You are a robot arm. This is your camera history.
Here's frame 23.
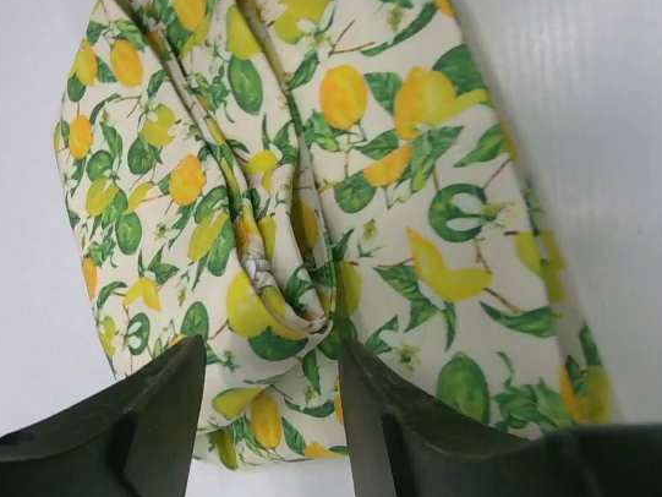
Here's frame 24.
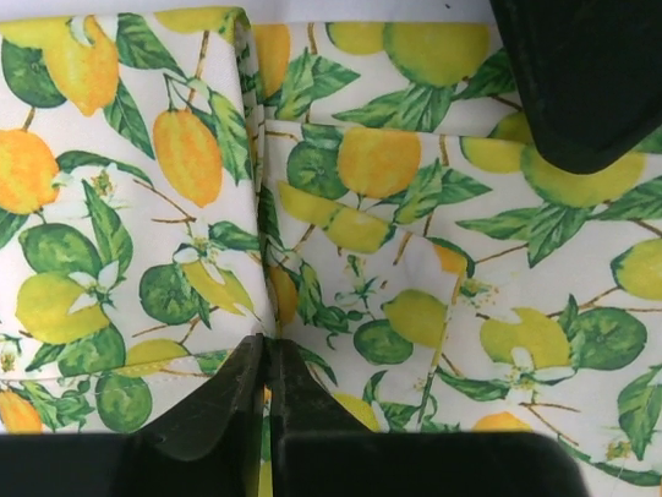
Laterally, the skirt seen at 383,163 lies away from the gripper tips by 1.2 in right.
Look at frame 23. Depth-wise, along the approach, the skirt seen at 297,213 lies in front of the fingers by 2.1 in.
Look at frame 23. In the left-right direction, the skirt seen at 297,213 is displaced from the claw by 0.4 in right.
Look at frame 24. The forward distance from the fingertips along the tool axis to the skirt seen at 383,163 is 0.8 in.
